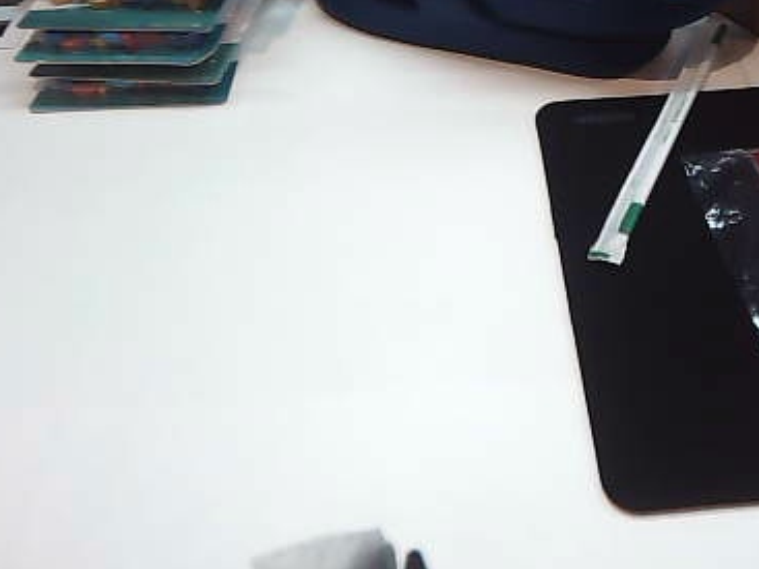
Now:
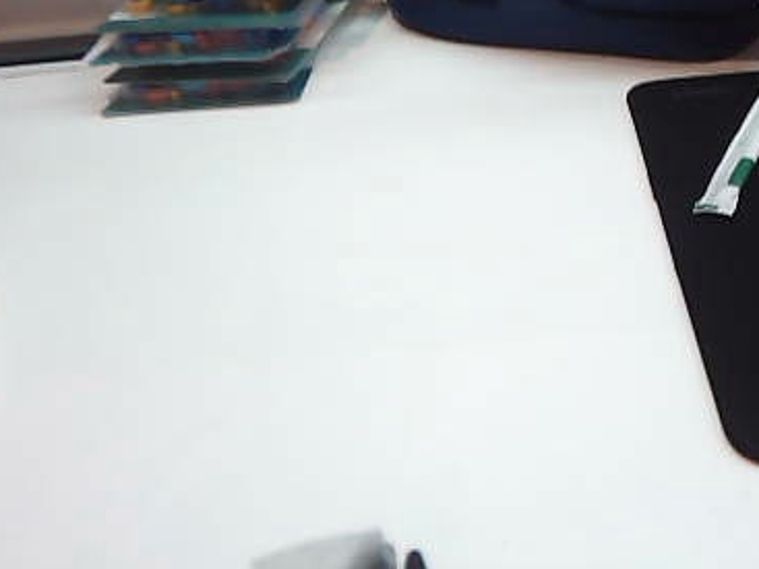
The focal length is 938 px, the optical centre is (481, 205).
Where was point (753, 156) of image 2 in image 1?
[642, 200]
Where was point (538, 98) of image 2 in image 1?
[455, 112]
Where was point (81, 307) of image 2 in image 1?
[37, 341]
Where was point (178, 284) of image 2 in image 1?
[127, 318]
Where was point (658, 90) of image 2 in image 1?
[565, 111]
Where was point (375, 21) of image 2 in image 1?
[297, 3]
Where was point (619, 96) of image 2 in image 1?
[529, 115]
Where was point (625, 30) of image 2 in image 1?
[536, 44]
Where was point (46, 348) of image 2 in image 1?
[10, 386]
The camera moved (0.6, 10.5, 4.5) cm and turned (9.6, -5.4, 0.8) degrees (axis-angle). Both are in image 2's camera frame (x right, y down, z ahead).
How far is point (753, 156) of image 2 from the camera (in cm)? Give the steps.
Match in image 1: (642, 200)
Lens distortion: small
Corrected for the turn = (642, 200) rotated by (-9.6, 5.4, -0.8) degrees = (739, 357)
Disparity in y = 357 − 156 = 201 px
Pixels from centre = 357 − 205 = 152 px
Depth = (focal length × move down − pixels from centre × move ahead) / disparity = (938 × 10.5 − 152 × 4.5) / 201 = (9849 − 684) / 201 = 9165 / 201 = 45.6 cm
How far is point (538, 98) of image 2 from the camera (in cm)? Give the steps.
Match in image 1: (455, 112)
Lens distortion: small
Corrected for the turn = (455, 112) rotated by (-9.6, 5.4, -0.8) degrees = (543, 269)
Disparity in y = 269 − 98 = 171 px
Pixels from centre = 269 − 205 = 64 px
Depth = (focal length × move down − pixels from centre × move ahead) / disparity = (938 × 10.5 − 64 × 4.5) / 171 = (9849 − 288) / 171 = 9561 / 171 = 55.9 cm
